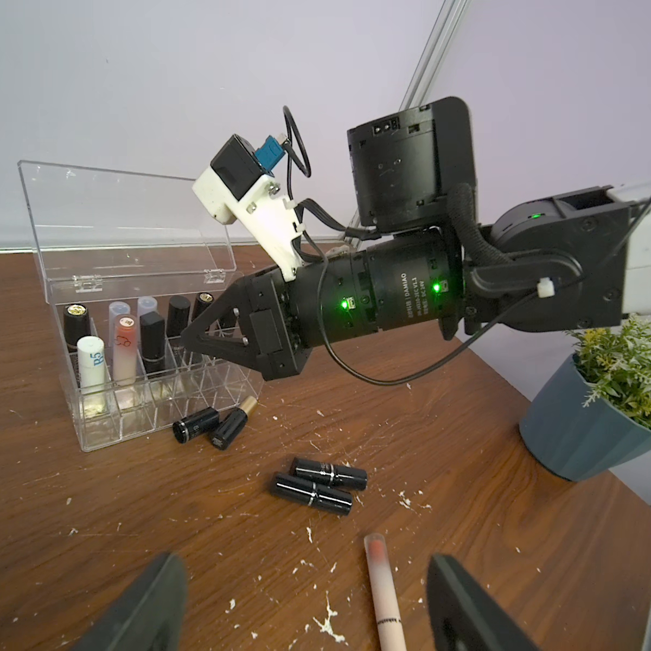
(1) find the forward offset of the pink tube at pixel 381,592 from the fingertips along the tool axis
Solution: 4.7 inches.
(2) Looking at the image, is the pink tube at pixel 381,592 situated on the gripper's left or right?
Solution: That's right.
